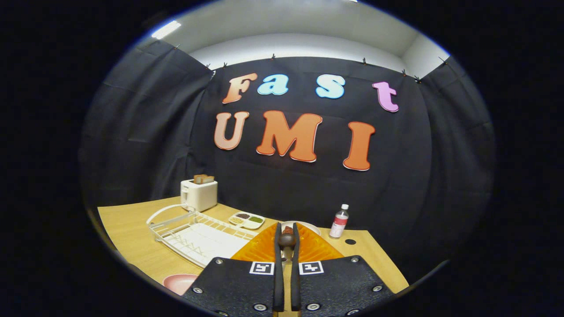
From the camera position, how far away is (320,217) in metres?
0.70

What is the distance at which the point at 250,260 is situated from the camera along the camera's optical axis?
0.07m

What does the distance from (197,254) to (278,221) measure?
1.549 ft

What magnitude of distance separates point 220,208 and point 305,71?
1.14 meters

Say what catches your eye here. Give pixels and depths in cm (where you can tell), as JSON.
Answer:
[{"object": "desk", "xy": [132, 229]}, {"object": "pink plate", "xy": [179, 282]}, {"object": "dark spoon", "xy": [287, 241], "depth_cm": 9.7}, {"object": "white dish rack", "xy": [194, 233], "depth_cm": 37.3}]

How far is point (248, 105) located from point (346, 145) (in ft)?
2.24

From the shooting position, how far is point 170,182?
0.79 meters

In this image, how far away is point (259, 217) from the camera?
2.198 ft

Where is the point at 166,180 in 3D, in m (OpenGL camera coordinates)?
(-0.858, -0.135, -0.760)

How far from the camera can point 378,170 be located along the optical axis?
64.8 cm

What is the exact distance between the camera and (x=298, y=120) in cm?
76.6

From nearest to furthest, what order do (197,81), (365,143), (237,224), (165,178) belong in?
(237,224) → (365,143) → (165,178) → (197,81)

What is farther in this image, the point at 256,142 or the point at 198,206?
the point at 256,142

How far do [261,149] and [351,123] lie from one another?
20.78 inches

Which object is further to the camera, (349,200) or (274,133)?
(274,133)

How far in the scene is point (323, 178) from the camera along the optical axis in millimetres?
716

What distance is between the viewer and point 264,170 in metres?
0.80

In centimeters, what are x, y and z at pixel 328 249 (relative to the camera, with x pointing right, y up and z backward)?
(3.0, -7.0, -8.2)
